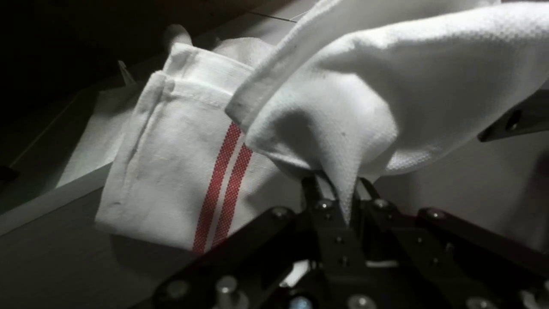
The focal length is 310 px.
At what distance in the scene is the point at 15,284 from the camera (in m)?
0.231

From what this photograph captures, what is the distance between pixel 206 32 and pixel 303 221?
956 millimetres

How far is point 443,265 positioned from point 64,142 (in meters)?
0.559

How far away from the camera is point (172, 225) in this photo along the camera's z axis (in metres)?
0.218

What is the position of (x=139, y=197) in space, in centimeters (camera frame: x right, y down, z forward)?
(-8.9, 2.8, 20.8)

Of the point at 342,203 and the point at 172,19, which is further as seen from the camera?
the point at 172,19

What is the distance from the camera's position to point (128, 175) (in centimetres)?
20.4

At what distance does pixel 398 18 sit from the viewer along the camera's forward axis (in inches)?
5.35

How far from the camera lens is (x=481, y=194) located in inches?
13.22

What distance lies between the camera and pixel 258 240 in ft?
0.335

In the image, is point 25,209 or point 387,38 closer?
point 387,38

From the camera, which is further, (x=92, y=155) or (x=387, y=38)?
(x=92, y=155)

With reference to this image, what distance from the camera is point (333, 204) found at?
0.420 feet

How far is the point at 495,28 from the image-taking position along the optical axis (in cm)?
11.8

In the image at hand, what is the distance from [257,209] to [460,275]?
15.0 cm

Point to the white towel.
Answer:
(167, 158)

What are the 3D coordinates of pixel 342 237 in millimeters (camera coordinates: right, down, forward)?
(22, 26, 99)

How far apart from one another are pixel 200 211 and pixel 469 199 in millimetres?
282
